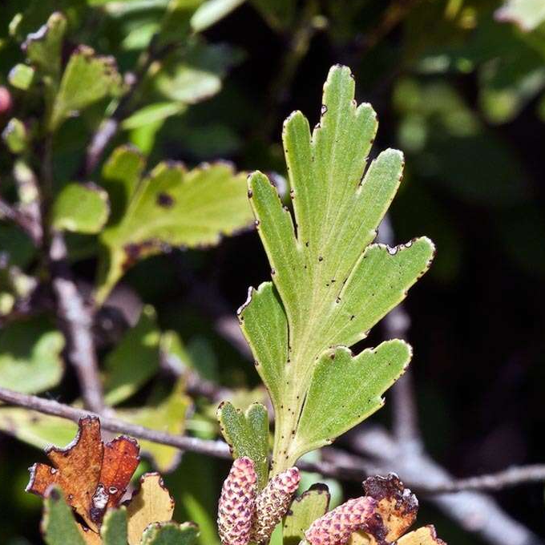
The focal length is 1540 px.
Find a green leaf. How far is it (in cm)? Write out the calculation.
Pixel: (328, 275)
Edge pixels: (313, 446), (345, 69)
Span in pixels = √((345 - 313)² + (446 - 69)²) = 378 px
True span ≈ 4.9 cm
Distance from the camera = focal length · true span / span in pixels = 1540 · 4.9 / 378 = 20.0 cm
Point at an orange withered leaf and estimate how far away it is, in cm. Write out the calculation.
Pixel: (88, 473)
Edge pixels: (42, 497), (134, 438)
Span in pixels = √((134 - 42)² + (497 - 438)²) = 109 px
True span ≈ 1.3 cm
Distance from the camera = focal length · true span / span in pixels = 1540 · 1.3 / 109 = 18.4 cm
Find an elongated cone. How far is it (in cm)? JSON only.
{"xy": [237, 505], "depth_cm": 18.9}
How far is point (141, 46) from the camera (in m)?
0.279
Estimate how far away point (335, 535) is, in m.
0.190
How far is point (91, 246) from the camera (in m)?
0.287
